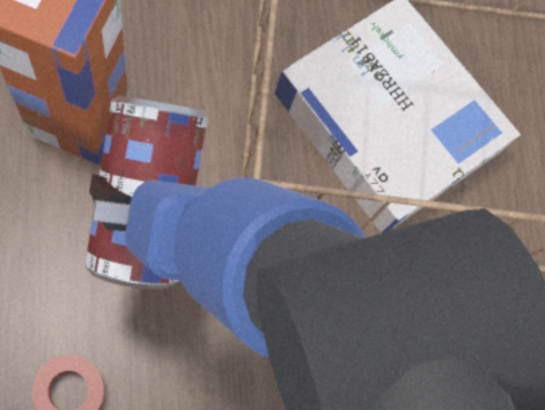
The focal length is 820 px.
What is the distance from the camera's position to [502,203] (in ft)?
2.52

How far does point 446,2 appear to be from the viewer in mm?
812

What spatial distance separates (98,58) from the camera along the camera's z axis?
57.4 cm

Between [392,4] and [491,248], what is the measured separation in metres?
0.54

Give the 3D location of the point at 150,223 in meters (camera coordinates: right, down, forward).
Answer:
(-0.057, 0.009, 0.384)

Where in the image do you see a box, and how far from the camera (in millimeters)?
[394,111], 722 millimeters

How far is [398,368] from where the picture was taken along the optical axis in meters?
0.23

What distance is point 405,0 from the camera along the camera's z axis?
75.4 centimetres

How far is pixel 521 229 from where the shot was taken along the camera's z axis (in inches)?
30.02

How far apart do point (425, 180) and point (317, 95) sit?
0.386 feet

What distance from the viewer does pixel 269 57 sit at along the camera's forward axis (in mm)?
613

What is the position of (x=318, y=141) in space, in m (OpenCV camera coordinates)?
(0.041, -0.057, 0.743)

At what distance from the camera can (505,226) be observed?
0.842 feet
